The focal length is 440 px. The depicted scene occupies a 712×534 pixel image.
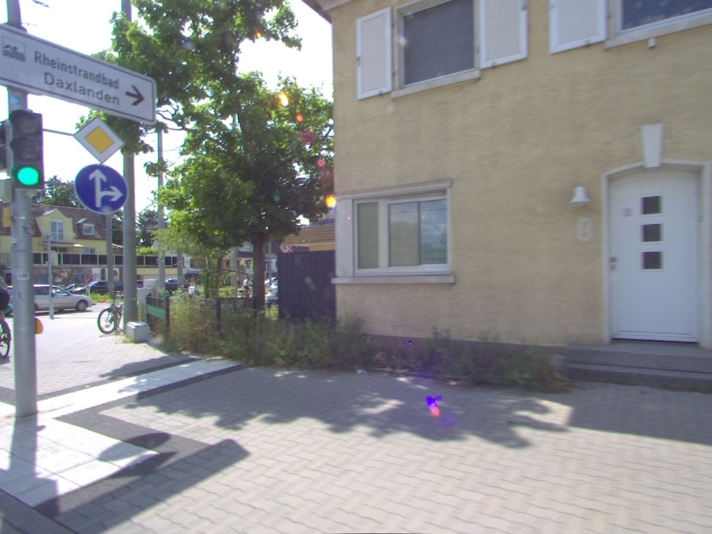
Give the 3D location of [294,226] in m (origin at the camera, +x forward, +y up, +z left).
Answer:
(10.54, 0.92, 1.46)

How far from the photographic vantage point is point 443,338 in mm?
6312

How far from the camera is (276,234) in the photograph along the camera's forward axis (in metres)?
12.0

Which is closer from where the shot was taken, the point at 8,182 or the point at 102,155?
the point at 8,182

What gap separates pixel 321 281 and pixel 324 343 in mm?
2218

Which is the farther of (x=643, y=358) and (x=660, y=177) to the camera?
(x=660, y=177)

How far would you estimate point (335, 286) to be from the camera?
26.9 ft

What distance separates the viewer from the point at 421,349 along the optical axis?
6346mm

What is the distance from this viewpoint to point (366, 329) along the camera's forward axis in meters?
7.48

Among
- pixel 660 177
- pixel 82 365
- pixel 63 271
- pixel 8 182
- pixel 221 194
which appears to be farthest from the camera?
pixel 63 271

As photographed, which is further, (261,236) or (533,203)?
(261,236)

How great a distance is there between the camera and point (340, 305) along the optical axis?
25.6ft

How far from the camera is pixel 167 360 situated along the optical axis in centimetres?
758

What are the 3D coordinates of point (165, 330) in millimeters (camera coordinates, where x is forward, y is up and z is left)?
(9158, -1265, 3902)

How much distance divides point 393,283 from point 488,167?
227 cm

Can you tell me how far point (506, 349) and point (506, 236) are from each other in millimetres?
1561

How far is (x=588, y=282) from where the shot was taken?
5.70m

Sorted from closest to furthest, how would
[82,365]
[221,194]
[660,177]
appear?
[660,177] → [82,365] → [221,194]

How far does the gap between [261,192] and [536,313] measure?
7351 mm

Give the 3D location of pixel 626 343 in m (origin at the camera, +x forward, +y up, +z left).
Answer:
(5.65, -0.98, -3.62)

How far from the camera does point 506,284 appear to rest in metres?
6.25

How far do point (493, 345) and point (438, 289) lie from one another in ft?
4.40

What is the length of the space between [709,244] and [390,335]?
4.45 metres
